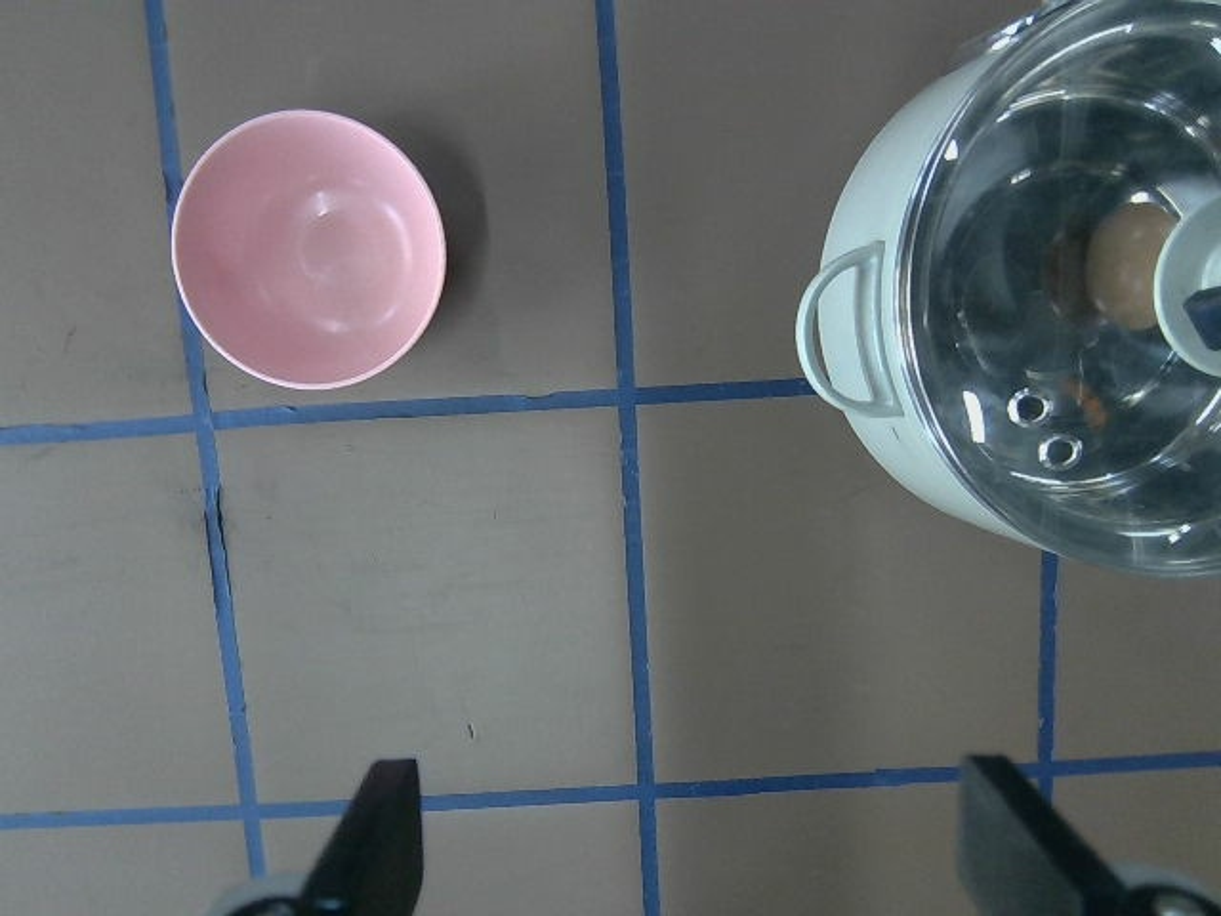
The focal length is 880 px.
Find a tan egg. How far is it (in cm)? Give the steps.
Pixel: (1126, 247)
Endpoints: (1115, 320), (1137, 204)
Apparent span = √((1137 - 1115)² + (320 - 204)²) = 118 px
Physical span ≈ 5.8 cm
Distance = focal length × physical span / apparent span = 880 × 5.8 / 118 = 43.3 cm
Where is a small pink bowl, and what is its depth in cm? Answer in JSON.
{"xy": [308, 247], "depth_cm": 47.4}
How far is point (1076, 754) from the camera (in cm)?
52.4
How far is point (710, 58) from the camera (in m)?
0.47
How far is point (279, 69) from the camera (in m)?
0.47
